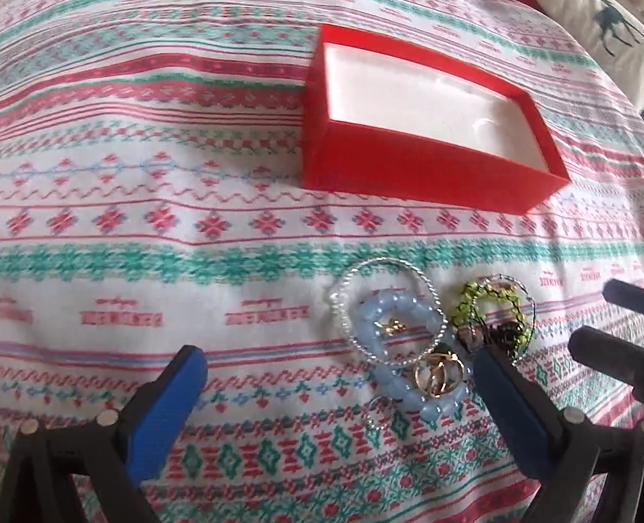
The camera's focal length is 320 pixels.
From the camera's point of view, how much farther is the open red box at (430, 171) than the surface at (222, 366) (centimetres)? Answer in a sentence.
Relative to the camera, the open red box at (430, 171) is deeper than the surface at (222, 366) by 3.0 cm.
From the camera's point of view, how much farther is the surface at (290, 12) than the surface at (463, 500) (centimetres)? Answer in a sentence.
Relative to the camera, the surface at (290, 12) is deeper than the surface at (463, 500) by 8.4 cm.
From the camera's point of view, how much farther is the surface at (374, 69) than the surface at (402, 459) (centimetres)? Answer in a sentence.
Relative to the camera, the surface at (374, 69) is deeper than the surface at (402, 459) by 3.8 cm.
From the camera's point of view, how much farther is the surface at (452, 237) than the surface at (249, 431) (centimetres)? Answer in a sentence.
Relative to the camera, the surface at (452, 237) is deeper than the surface at (249, 431) by 6.4 cm.
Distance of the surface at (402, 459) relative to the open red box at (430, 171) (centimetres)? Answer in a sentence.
The distance from the open red box at (430, 171) to the surface at (402, 459) is 15.5 cm.
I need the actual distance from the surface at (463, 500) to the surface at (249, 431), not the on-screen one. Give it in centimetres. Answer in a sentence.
In the real scene, the surface at (463, 500) and the surface at (249, 431) are separated by 12.2 cm, point to point.
